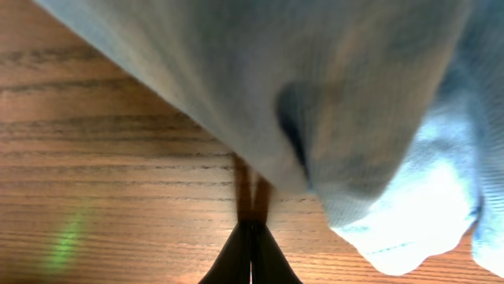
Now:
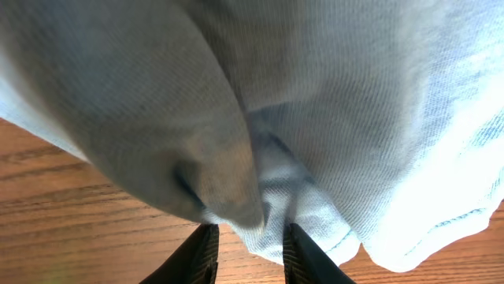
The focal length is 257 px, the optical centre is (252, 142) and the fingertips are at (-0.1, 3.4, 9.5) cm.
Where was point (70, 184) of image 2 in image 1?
[104, 111]
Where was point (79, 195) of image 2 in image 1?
[114, 126]
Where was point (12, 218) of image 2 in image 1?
[29, 146]
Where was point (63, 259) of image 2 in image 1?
[90, 204]
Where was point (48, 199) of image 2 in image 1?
[75, 127]
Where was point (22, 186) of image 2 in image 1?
[40, 104]
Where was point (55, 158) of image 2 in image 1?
[84, 66]
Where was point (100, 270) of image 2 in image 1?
[130, 221]
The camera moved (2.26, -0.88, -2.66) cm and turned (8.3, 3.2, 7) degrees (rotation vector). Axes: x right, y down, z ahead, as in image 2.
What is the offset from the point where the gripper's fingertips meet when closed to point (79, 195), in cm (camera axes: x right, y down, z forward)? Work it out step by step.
Match in image 1: (114, 126)
Lens distortion: small, but the parallax is too slight for a reliable depth
Depth ≈ 9.0 cm
Right of the camera = (x - centre x) * depth / focal length = (79 - 252) * 9.0 / 257 = -6.1 cm
Down from the camera = (y - centre y) * depth / focal length = (195 - 142) * 9.0 / 257 = 1.9 cm
From the fingertips = (right, down, depth) - fingertips = (-6.1, 1.9, 9.0) - (-0.1, 3.4, 9.5) = (-6.0, -1.5, -0.5) cm
Between the fingers? no
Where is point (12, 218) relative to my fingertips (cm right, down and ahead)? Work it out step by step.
Match in image 1: (29, 146)
Lens distortion: small, but the parallax is too slight for a reliable depth
Depth ≈ 9.3 cm
Right of the camera = (x - centre x) * depth / focal length = (12 - 252) * 9.3 / 257 = -8.7 cm
Down from the camera = (y - centre y) * depth / focal length = (218 - 142) * 9.3 / 257 = 2.8 cm
From the fingertips = (right, down, depth) - fingertips = (-8.7, 2.8, 9.3) - (-0.1, 3.4, 9.5) = (-8.6, -0.6, -0.2) cm
Between the fingers? no
